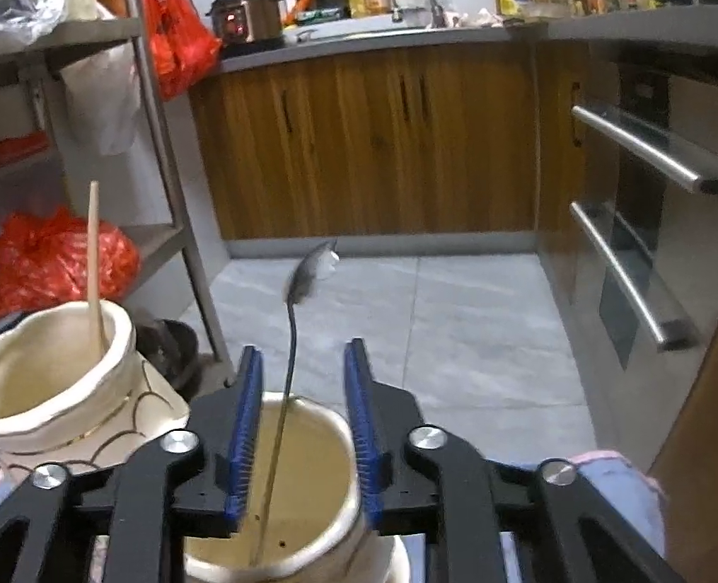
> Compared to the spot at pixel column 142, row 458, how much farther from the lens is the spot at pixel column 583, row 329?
872 millimetres.
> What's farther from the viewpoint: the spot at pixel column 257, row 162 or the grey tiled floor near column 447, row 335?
The spot at pixel column 257, row 162.
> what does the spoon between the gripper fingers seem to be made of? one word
metal
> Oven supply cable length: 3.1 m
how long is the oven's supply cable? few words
3.1 m
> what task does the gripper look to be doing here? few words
picking up or placing a spoon
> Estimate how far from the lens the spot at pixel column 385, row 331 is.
1246 millimetres.
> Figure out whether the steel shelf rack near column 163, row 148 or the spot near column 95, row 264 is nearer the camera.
The spot near column 95, row 264.
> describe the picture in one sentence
A black gripper with blue pads is around a metal spoon standing in a cream ceramic pot, with a kitchen's wood-look cabinets, grey tiled floor and metal shelf rack behind.
